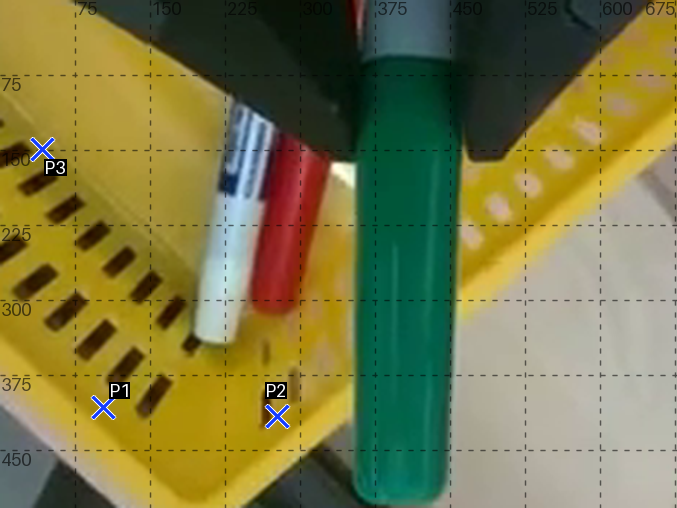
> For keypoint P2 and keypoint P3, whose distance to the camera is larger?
Keypoint P3
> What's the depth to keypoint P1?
Roughly 16.5 centimetres
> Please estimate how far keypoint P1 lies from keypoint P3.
Roughly 6.1 centimetres
